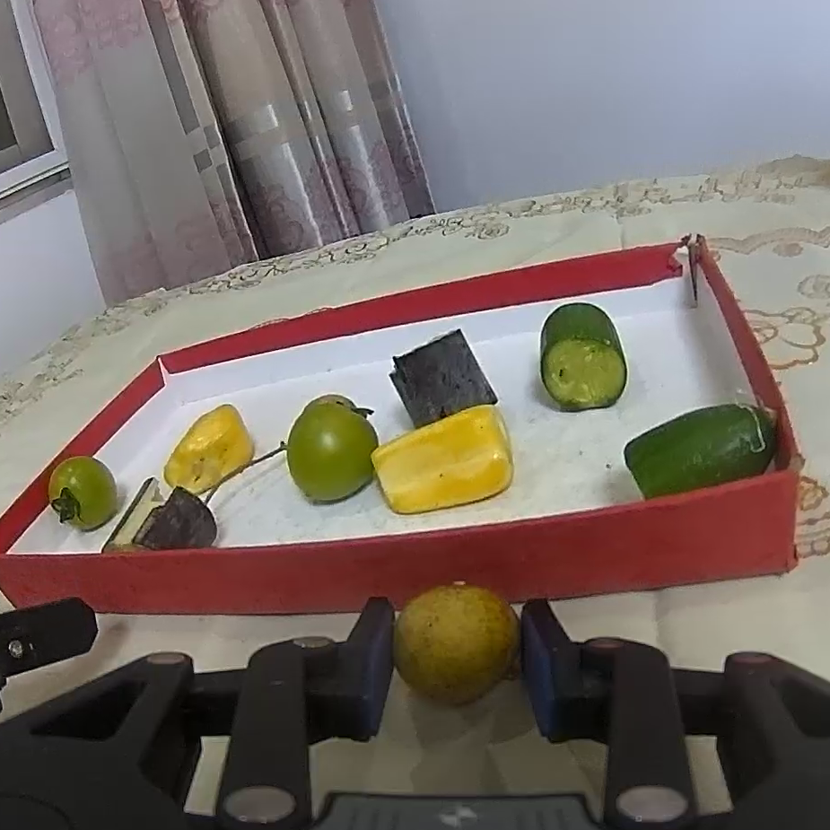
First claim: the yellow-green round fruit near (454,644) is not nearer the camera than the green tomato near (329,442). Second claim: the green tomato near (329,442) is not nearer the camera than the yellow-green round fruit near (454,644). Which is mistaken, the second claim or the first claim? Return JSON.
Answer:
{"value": "the first claim"}
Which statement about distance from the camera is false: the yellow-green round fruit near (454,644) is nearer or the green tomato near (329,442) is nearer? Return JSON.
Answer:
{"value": "the green tomato is nearer"}
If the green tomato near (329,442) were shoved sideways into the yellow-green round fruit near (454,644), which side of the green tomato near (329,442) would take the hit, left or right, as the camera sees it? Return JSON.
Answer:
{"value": "right"}
